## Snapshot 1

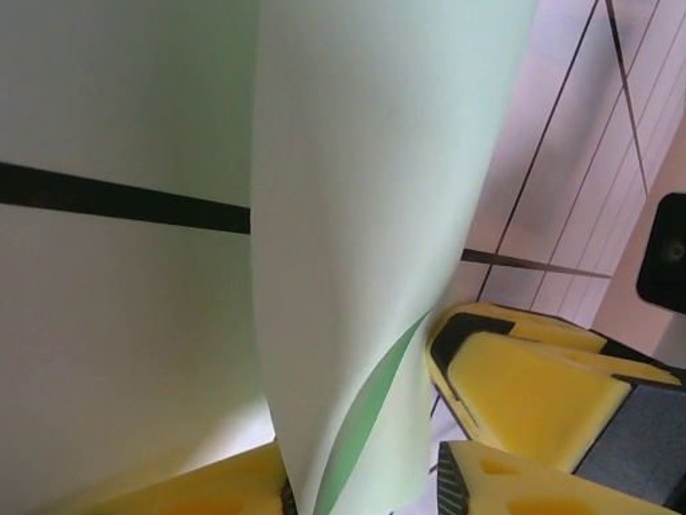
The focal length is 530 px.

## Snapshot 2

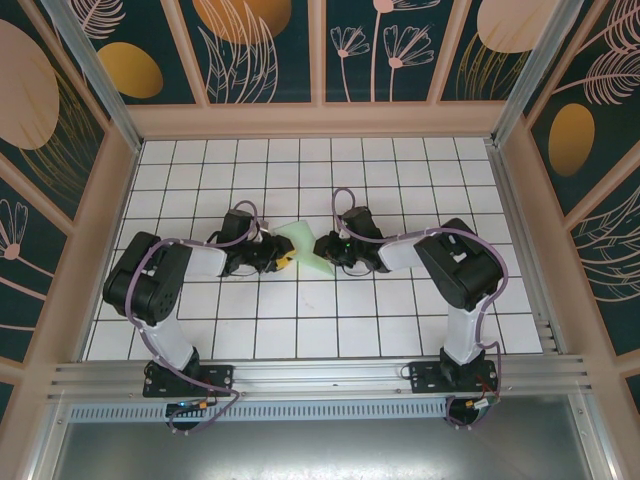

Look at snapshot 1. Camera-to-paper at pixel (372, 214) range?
0.087 metres.
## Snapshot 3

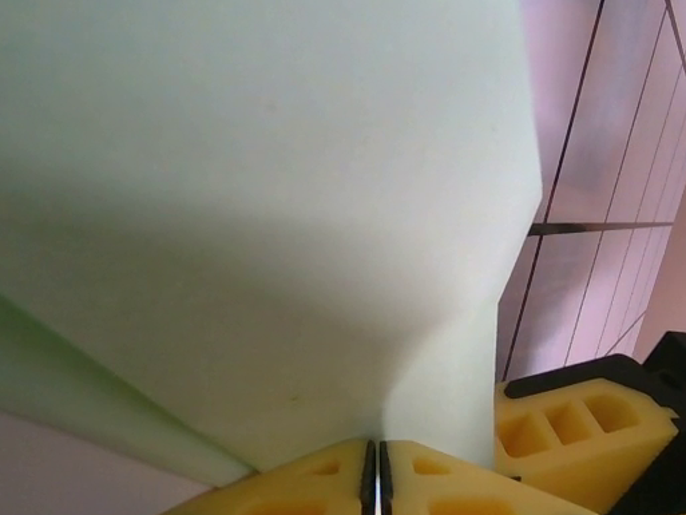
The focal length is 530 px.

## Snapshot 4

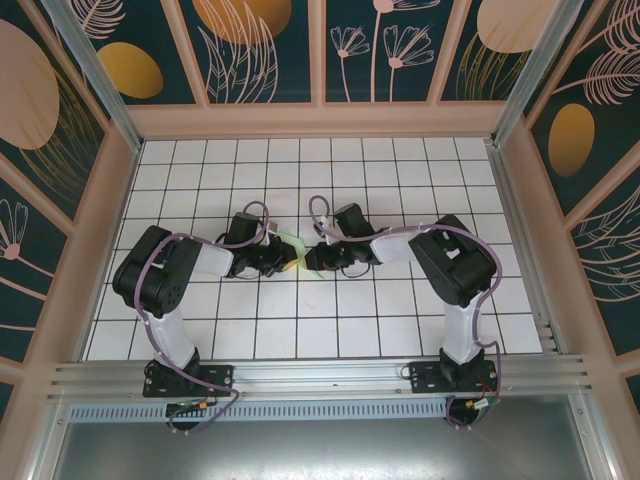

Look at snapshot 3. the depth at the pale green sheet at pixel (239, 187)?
0.060 metres.
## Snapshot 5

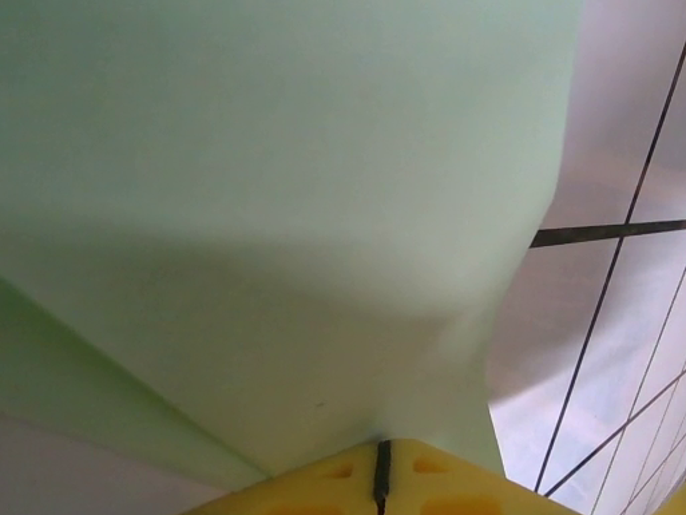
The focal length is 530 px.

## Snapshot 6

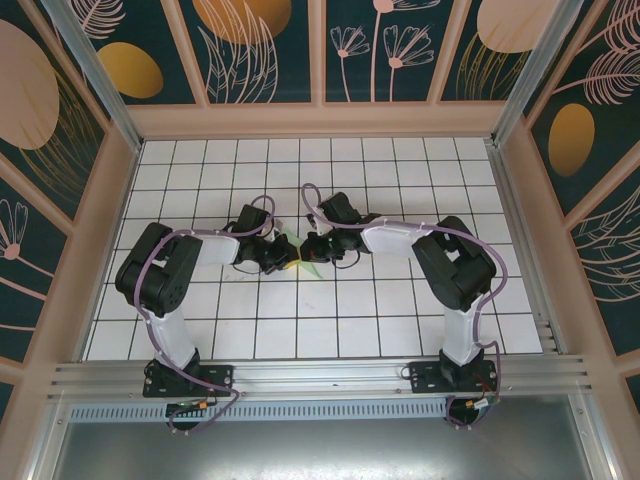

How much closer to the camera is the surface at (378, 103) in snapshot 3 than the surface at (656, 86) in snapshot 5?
0.052 metres.
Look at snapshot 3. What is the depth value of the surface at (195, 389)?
0.064 metres.
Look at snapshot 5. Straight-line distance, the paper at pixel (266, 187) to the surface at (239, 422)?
0.031 metres.
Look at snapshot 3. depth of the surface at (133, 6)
0.046 metres.
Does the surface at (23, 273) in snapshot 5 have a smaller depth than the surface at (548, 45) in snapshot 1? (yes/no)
Yes.
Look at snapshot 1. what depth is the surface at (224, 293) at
0.082 metres.
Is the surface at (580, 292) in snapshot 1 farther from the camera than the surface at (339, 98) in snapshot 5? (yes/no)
Yes.
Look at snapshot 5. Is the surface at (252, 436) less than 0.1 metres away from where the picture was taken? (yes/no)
Yes.
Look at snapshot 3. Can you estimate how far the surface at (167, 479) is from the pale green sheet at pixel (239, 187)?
0.037 metres.
